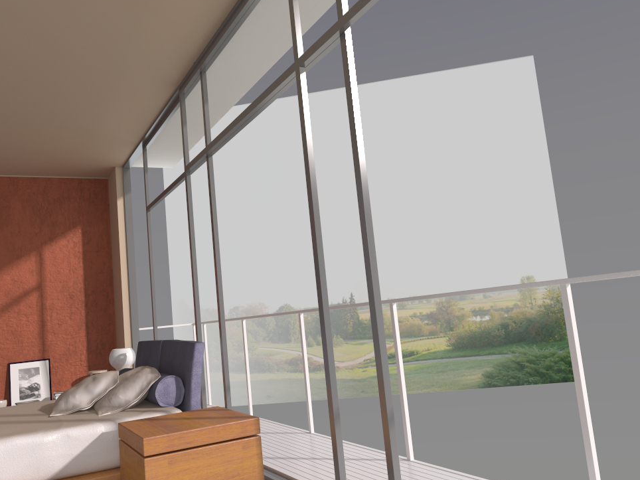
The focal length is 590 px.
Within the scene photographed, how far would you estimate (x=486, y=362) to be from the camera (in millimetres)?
22502

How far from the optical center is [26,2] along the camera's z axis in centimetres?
369

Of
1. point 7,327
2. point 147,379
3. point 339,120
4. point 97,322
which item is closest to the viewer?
point 147,379

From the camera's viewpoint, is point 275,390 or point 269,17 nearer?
point 269,17

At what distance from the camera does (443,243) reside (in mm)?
23279

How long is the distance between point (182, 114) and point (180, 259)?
2079 centimetres

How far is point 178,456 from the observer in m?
2.68

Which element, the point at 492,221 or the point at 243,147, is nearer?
the point at 492,221

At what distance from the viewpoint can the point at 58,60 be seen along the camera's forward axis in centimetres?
451

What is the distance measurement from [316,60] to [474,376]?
835 inches

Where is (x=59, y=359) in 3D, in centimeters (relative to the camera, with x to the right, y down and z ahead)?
(-327, 150, 737)

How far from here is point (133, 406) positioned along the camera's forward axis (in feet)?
12.0

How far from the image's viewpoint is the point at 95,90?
5127 millimetres

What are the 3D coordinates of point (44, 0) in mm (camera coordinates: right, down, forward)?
(-1744, -1511, 3694)

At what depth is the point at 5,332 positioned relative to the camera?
713 centimetres

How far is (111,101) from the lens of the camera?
5396 mm

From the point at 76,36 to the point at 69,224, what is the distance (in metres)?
4.02

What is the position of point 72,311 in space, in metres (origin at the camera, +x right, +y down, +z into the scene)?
(-3.18, 0.92, 7.53)

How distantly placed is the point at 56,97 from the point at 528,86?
21503 mm

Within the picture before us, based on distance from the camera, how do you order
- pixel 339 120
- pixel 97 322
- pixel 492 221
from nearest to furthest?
pixel 97 322, pixel 492 221, pixel 339 120

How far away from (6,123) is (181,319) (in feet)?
65.8

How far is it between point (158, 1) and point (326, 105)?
70.2 ft

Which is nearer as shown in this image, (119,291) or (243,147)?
(119,291)
